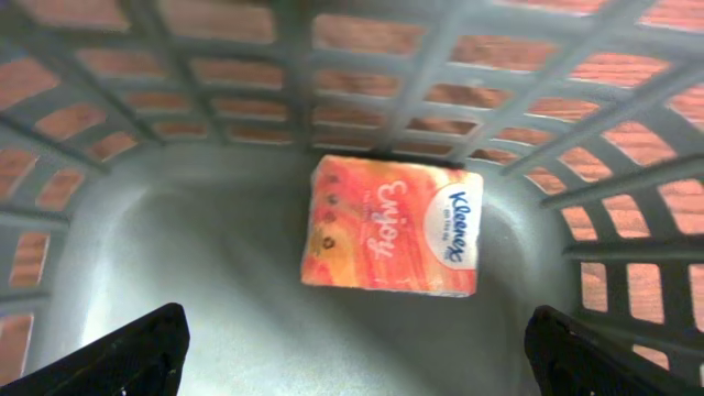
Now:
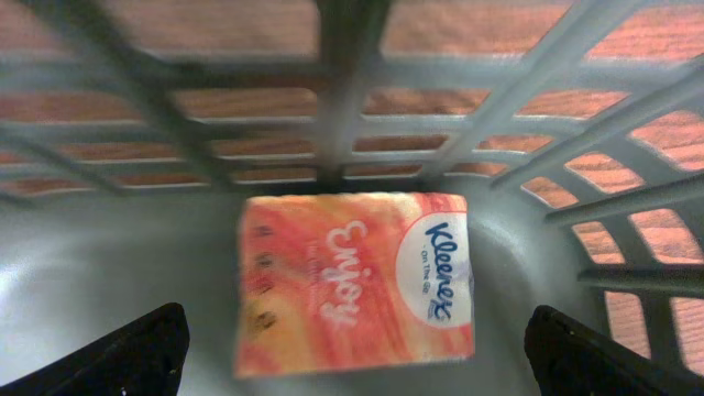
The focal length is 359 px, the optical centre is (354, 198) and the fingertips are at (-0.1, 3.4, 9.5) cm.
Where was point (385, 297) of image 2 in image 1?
[415, 240]
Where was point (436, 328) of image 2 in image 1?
[449, 268]
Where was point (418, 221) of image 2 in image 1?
[444, 188]
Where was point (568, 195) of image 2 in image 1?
[559, 183]
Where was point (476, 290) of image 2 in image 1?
[482, 252]
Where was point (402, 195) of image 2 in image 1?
[434, 167]
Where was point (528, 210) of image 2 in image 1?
[528, 195]
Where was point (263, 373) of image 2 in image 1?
[320, 281]
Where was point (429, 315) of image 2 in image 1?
[445, 257]
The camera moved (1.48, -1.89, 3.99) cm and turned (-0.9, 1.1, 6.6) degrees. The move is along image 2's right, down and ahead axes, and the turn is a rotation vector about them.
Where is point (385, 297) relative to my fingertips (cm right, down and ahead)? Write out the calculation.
Same point in image 1: (415, 240)
Lens distortion: small
Corrected for the turn = (415, 240) rotated by (0.9, -1.1, -6.6) degrees = (412, 227)
Parallax in y = 227 - 297 = -70 px
Pixels from centre = 227 - 198 = 29 px
Depth = (focal length * move down - pixels from centre * move ahead) / parallax = (359 * (-1.89) - 29 * 3.99) / (-70) = (-678.51 - 115.71) / (-70) = -794.22 / (-70) = 11.3 cm
Right of the camera = (x - centre x) * depth / focal length = (385 - 354) * 11.3 / 359 = 1.0 cm
Down from the camera = (y - centre y) * depth / focal length = (297 - 198) * 11.3 / 359 = 3.1 cm
Offset = (right, down, depth) - fingertips = (1.0, 3.1, 11.3) - (-0.1, 3.4, 9.5) = (1.1, -0.3, 1.8) cm
Is that point where the fingertips would close? no
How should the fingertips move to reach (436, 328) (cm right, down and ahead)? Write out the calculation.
Same point in image 1: (449, 268)
Lens distortion: small
Corrected for the turn = (449, 268) rotated by (0.9, -1.1, -6.6) degrees = (448, 251)
Parallax in y = 251 - 328 = -77 px
Pixels from centre = 251 - 198 = 53 px
Depth = (focal length * move down - pixels from centre * move ahead) / parallax = (359 * (-1.89) - 53 * 3.99) / (-77) = (-678.51 - 211.47) / (-77) = -889.98 / (-77) = 11.6 cm
Right of the camera = (x - centre x) * depth / focal length = (436 - 354) * 11.6 / 359 = 2.6 cm
Down from the camera = (y - centre y) * depth / focal length = (328 - 198) * 11.6 / 359 = 4.2 cm
Offset = (right, down, depth) - fingertips = (2.6, 4.2, 11.6) - (-0.1, 3.4, 9.5) = (2.7, 0.8, 2.1) cm
Is that point where the fingertips would close? maybe
